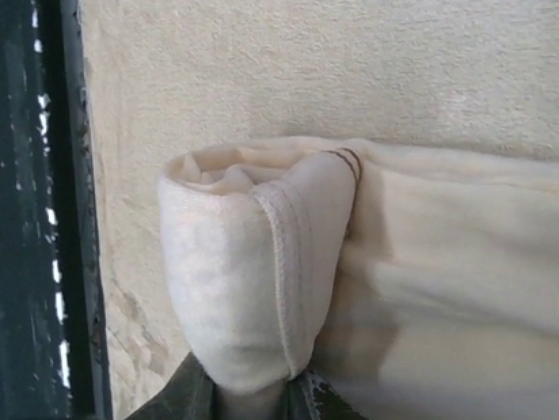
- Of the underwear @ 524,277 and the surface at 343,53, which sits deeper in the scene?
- As for the underwear @ 524,277 and the surface at 343,53, the farther away is the surface at 343,53.
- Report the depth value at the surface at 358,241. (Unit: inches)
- From where the picture was taken, the surface at 358,241 is about 5.0 in away.
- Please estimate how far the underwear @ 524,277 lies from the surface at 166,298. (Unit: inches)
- A string stretched from the underwear @ 524,277 to the surface at 166,298 would measure 4.3 in.
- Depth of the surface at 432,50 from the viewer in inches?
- The surface at 432,50 is at a depth of 4.6 in.
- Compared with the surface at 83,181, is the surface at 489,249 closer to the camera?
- yes
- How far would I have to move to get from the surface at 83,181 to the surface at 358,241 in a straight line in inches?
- The surface at 358,241 lies at a distance from the surface at 83,181 of about 4.3 in.
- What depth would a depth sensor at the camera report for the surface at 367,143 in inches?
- The surface at 367,143 appears at a camera distance of 5.0 in.
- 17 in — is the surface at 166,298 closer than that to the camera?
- yes
